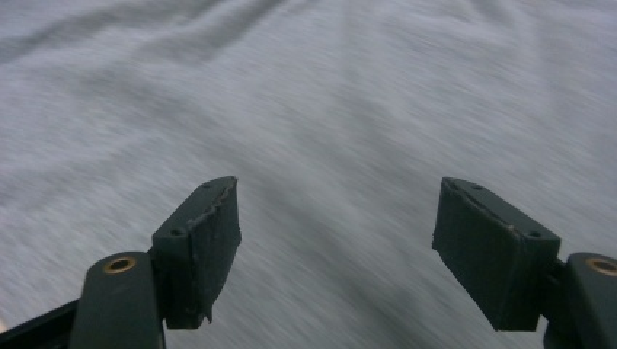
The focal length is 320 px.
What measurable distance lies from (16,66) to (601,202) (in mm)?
320

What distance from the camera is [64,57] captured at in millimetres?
197

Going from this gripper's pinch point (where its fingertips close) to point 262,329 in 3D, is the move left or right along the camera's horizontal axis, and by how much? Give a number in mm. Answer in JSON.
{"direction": "left", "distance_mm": 25}

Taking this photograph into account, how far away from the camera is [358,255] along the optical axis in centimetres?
12.6

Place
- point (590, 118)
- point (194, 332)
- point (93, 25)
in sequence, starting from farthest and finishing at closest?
point (93, 25), point (590, 118), point (194, 332)

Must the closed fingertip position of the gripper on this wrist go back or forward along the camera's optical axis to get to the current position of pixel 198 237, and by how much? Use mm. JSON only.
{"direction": "back", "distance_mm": 45}

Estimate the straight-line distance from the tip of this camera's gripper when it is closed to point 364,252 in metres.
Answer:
0.031

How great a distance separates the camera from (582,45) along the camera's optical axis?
7.34 inches

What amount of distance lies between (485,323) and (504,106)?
0.110 metres

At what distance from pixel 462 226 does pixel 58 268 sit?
0.491 ft

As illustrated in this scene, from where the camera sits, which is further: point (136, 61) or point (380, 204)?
point (136, 61)

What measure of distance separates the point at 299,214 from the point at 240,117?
0.064m

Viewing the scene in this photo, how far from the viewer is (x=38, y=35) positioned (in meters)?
0.210

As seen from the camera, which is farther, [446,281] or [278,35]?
[278,35]

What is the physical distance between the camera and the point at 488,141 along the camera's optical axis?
152 mm

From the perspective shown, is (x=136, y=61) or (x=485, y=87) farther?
(x=136, y=61)

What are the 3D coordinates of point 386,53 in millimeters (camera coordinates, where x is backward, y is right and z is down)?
(-188, 47, -72)

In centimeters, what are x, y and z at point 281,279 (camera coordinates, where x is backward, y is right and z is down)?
(-12.2, -1.0, 4.1)

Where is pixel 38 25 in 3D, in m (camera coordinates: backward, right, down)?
(-0.216, -0.185, -0.102)

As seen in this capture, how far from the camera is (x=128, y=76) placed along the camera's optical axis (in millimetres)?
185

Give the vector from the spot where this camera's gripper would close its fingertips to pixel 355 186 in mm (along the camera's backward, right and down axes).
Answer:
(-29, 13, -1)

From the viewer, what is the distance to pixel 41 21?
0.219 metres

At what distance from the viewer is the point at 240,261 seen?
126 millimetres

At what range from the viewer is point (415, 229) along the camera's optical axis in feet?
0.428

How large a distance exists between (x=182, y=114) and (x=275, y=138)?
54 mm

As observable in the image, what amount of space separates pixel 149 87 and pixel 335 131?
0.360 ft

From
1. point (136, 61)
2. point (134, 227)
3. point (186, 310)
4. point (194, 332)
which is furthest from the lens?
point (136, 61)
